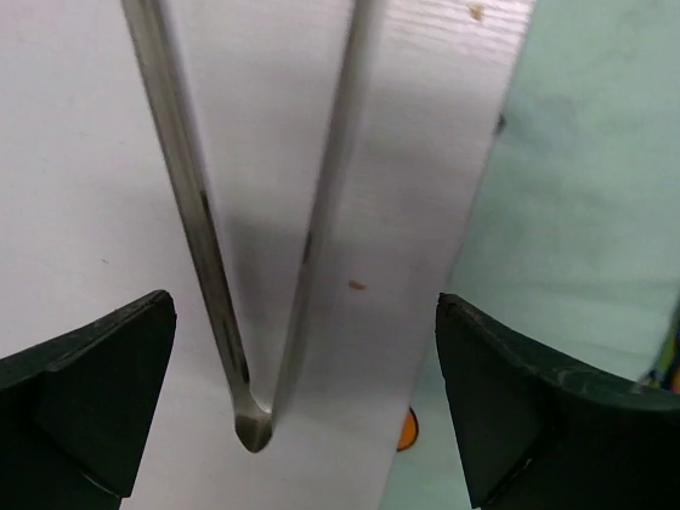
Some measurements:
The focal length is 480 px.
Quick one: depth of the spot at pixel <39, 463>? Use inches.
The depth is 3.1 inches.

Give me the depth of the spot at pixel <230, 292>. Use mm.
It's 202 millimeters away.

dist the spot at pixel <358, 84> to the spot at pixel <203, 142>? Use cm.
Roughly 6.3 centimeters in a straight line.

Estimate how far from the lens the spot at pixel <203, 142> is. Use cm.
Its depth is about 18.0 centimeters.

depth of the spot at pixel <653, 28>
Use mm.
Close to 141 millimeters.

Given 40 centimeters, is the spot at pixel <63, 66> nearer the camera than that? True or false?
True.

